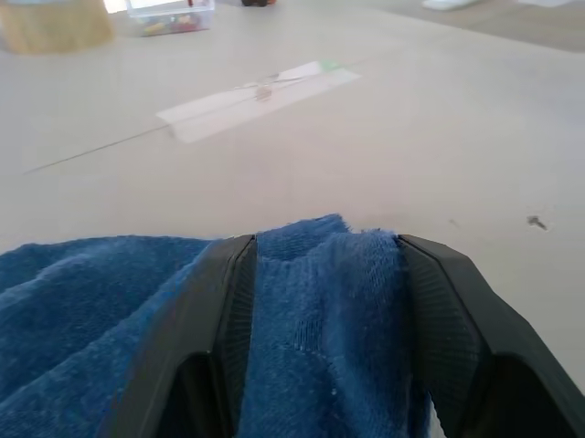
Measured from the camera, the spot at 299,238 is 14 cm away.
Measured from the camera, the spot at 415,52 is 34 cm away.
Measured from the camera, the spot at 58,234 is 15 cm away.
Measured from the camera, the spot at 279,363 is 10 cm away.
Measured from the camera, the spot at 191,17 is 42 cm away.
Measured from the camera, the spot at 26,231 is 15 cm away.
